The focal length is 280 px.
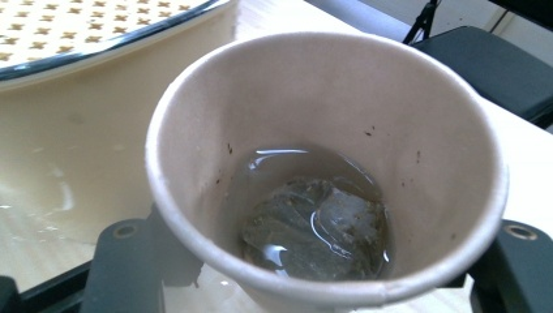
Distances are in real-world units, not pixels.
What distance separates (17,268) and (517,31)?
58.22 inches

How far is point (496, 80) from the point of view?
78.7 cm

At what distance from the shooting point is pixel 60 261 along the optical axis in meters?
0.16

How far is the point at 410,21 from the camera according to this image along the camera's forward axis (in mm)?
1366

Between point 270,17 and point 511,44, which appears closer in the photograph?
point 270,17

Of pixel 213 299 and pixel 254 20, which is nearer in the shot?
pixel 213 299

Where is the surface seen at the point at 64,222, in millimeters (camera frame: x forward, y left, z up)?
(171, 128, -40)

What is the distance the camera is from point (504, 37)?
3.562ft

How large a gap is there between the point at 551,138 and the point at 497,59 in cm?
75.7

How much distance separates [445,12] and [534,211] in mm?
1261

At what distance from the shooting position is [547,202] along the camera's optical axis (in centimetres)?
23.3

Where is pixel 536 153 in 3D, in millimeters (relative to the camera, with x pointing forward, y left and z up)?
(270, -251, 4)

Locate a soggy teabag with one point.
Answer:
(313, 226)

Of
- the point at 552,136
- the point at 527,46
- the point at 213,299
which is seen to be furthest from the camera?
the point at 527,46

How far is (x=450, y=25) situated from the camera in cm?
118.9

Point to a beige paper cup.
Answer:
[326,171]

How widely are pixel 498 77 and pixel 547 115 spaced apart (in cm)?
16.2

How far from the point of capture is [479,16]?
1102 millimetres

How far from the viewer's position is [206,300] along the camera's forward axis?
0.509 feet
